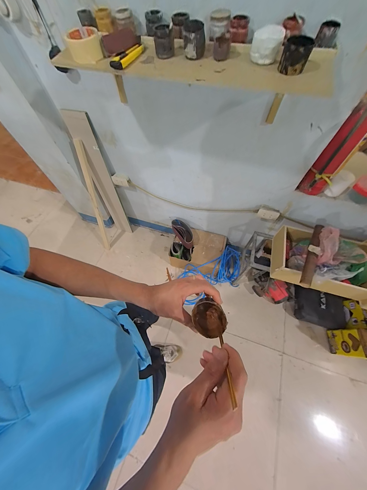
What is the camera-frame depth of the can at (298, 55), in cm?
43.5
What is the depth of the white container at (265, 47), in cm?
45.6
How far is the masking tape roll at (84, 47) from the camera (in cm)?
52.9
